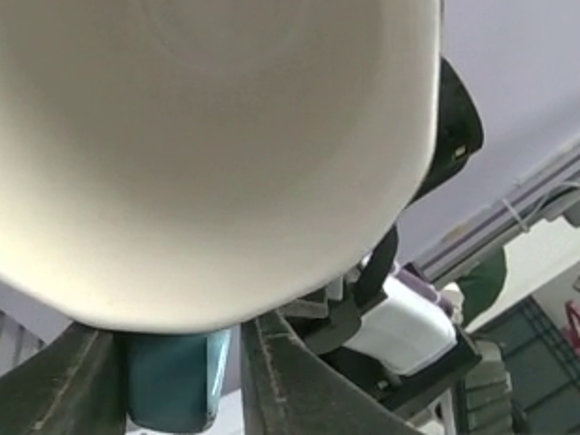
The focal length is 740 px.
Input: Depth of pixel <304, 132> from the viewer? Roughly is fine.
Output: 12 cm.
Input: Please tell me the depth of the teal handle @ <174, 386> as seen from the camera. Roughly is fine.
Output: 13 cm.
Input: What's the camera's distance to pixel <304, 258>? Roughly is fine.
Output: 11 cm.
Input: Pixel <452, 260> — depth? Roughly is fine.
Output: 85 cm.
